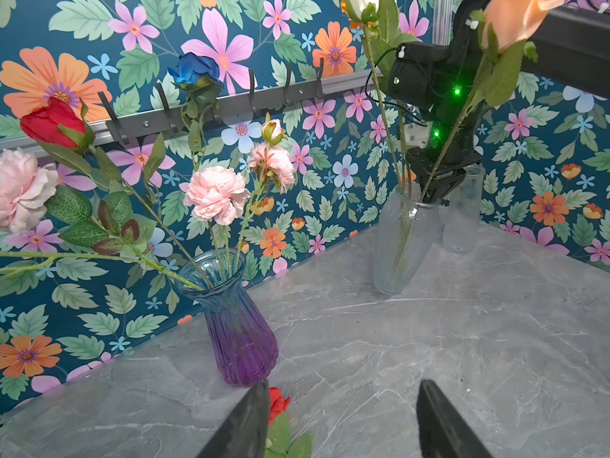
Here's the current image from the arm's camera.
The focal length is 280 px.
The vase at (242, 336) appears at a camera distance of 44.2 centimetres.
The lateral offset of the vase at (242, 336) from the gripper fingertips is 16.1 centimetres to the left.
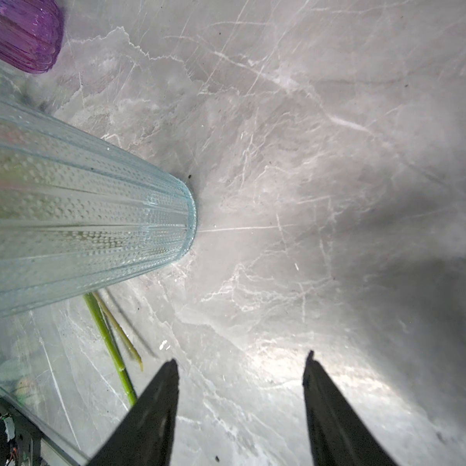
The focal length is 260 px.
The green stem at (93, 305) appears at a camera distance of 27.2 centimetres.
The lateral offset of the green stem at (93, 305) from the gripper fingertips is 14.8 centimetres to the left.
